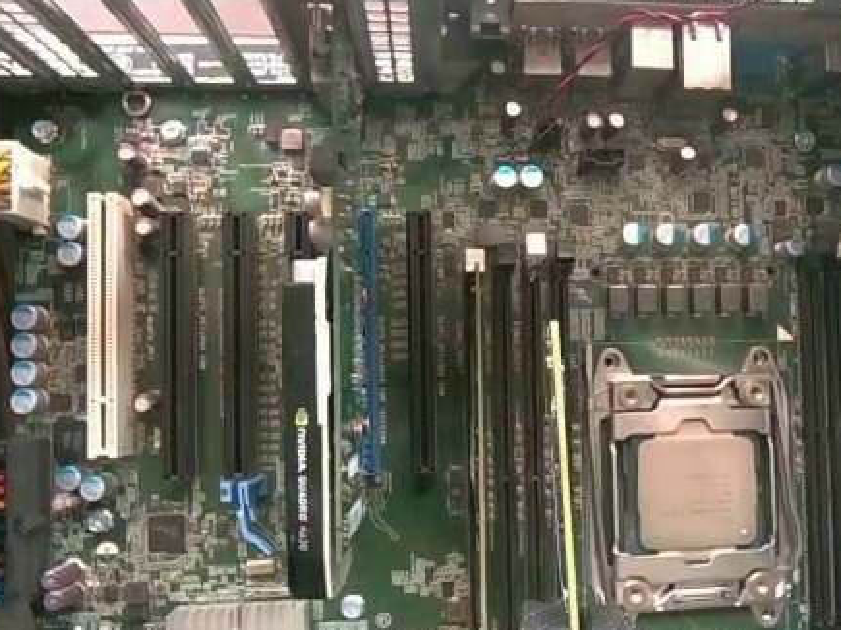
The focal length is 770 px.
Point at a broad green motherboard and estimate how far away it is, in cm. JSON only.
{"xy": [347, 275], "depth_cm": 21.1}
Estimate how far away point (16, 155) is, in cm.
23.5
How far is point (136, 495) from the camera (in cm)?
25.6
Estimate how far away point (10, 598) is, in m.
0.224
